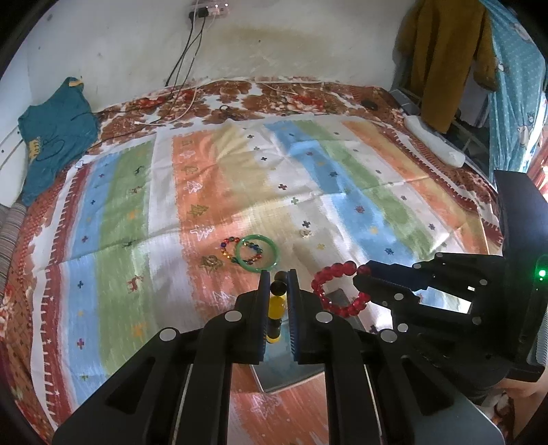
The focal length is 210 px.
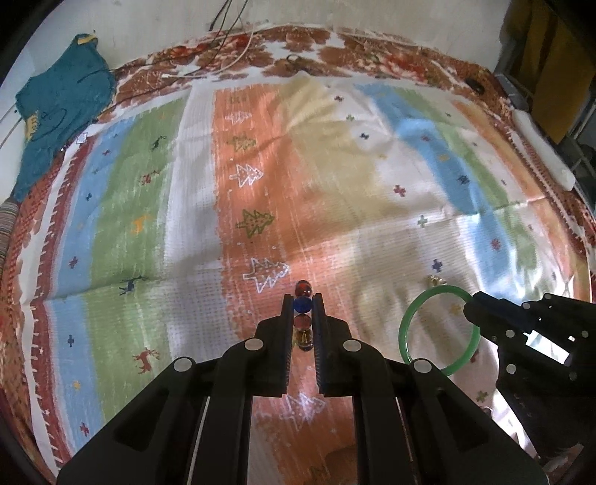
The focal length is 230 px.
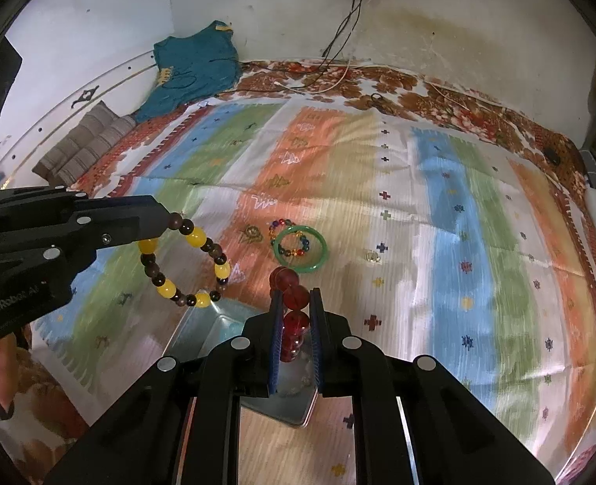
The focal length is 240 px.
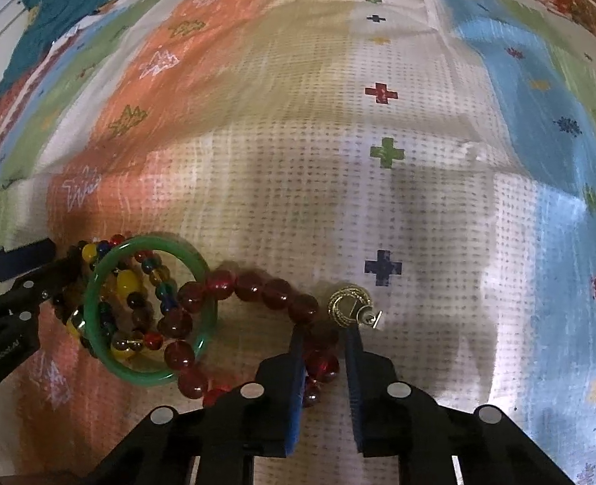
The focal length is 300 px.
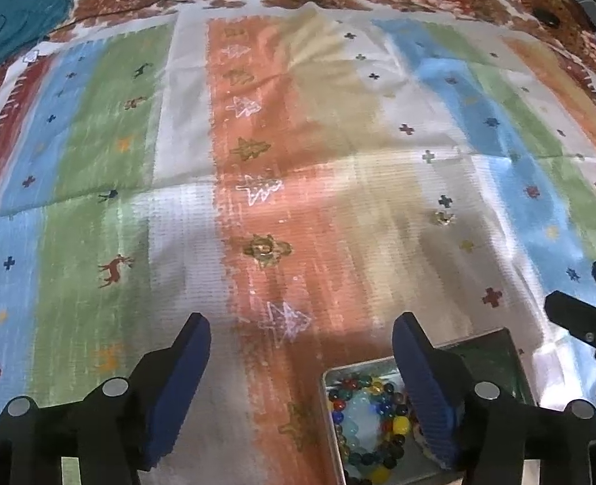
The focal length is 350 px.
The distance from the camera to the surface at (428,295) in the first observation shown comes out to 33 centimeters.
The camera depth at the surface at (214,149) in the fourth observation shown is 15 centimeters.
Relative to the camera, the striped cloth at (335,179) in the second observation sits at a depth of 28 centimeters.
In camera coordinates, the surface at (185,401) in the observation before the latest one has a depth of 12 centimeters.
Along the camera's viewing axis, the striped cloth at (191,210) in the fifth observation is 32 centimeters out.
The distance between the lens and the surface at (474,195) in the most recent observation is 36 centimeters.
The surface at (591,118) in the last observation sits 52 centimeters from the camera.
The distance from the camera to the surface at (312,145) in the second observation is 31 centimeters.
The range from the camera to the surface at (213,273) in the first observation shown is 32 centimeters.
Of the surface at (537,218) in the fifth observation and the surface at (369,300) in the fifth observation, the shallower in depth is the surface at (369,300) in the fifth observation.
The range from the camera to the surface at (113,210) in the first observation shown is 36 centimeters.
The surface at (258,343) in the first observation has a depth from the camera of 6 centimeters.
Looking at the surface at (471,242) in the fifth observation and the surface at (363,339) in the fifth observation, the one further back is the surface at (471,242) in the fifth observation.
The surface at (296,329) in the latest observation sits 28 centimeters from the camera.
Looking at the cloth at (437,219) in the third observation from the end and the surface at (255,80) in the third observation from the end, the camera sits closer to the cloth at (437,219) in the third observation from the end.
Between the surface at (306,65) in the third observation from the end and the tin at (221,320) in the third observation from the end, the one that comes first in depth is the tin at (221,320) in the third observation from the end.
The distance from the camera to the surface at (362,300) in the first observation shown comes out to 16 centimeters.
